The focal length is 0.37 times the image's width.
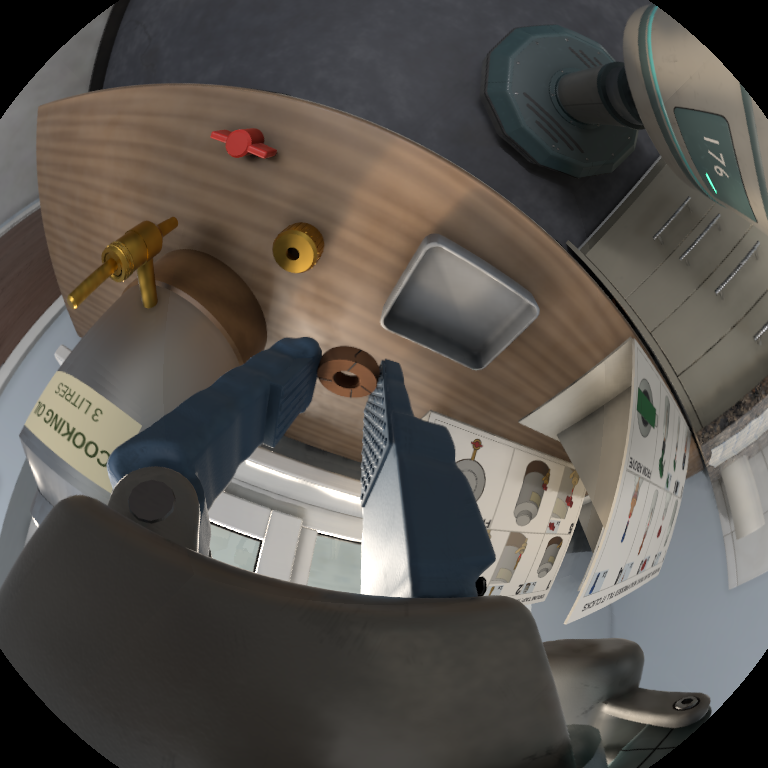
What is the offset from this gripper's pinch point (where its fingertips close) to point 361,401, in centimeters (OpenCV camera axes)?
(-2.3, 2.2, 21.8)

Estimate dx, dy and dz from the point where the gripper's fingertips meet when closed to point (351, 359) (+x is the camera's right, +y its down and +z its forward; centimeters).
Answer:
(-0.7, -1.1, -3.1)

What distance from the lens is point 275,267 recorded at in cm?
22.4

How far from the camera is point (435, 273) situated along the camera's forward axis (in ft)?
0.693

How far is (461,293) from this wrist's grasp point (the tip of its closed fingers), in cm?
13.0

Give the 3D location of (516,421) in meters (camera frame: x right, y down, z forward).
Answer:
(0.184, 0.052, 0.359)

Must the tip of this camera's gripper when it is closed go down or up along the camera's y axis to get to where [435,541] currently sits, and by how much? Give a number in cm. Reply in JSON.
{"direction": "down", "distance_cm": 3.0}

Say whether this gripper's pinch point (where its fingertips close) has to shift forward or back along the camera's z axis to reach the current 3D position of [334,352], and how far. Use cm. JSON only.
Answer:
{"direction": "back", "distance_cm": 2.8}

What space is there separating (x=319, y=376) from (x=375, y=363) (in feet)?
0.086

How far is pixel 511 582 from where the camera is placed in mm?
377

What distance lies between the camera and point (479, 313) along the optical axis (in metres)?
0.234

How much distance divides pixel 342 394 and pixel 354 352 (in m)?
0.026

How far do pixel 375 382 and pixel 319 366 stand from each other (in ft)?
0.084

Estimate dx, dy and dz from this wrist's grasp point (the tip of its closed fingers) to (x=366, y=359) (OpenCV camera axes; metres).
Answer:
(-0.001, -0.011, -0.027)

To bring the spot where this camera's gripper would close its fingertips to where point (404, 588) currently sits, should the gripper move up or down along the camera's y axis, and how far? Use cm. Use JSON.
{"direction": "down", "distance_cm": 3.6}

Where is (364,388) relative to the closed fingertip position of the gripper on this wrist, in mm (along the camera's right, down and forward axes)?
(-2, 1, -17)

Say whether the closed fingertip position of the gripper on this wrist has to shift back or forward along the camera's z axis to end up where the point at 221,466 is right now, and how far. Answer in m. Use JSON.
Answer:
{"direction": "back", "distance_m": 0.078}

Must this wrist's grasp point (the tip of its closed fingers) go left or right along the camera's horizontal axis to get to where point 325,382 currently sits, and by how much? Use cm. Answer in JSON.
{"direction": "left", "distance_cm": 2.0}

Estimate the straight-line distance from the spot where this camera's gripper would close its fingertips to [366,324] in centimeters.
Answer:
13.4

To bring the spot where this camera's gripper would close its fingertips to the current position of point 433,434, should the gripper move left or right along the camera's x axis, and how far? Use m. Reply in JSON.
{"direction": "right", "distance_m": 0.022}
